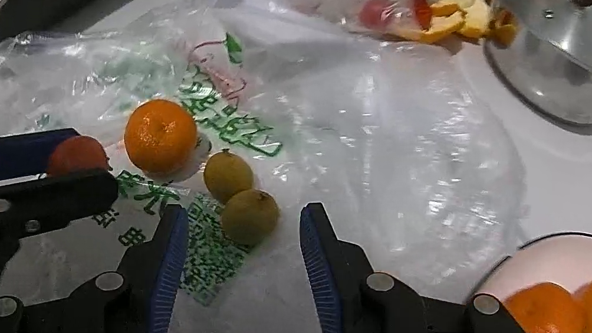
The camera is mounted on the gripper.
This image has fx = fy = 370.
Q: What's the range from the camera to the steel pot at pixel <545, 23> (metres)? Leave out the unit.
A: 0.193
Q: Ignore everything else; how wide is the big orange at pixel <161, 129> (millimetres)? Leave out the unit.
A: 38
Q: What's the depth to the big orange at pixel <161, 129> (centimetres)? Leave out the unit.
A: 18.3
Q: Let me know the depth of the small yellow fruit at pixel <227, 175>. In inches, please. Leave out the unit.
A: 6.9
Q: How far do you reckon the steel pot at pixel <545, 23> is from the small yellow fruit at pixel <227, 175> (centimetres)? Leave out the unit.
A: 25.1
